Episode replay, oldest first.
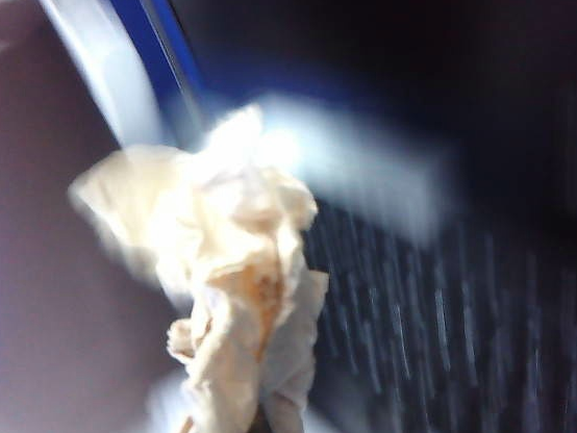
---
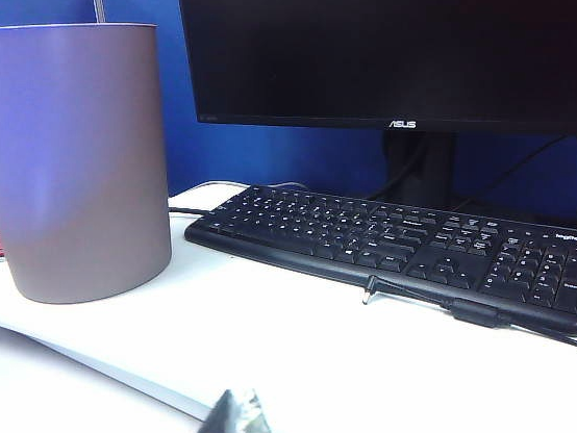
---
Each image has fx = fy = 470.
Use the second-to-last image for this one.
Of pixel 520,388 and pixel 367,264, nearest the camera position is pixel 520,388.
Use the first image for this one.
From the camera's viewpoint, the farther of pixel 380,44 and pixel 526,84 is pixel 380,44.
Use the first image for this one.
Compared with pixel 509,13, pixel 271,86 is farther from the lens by 158 mm.
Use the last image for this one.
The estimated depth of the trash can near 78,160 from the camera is 417 mm.
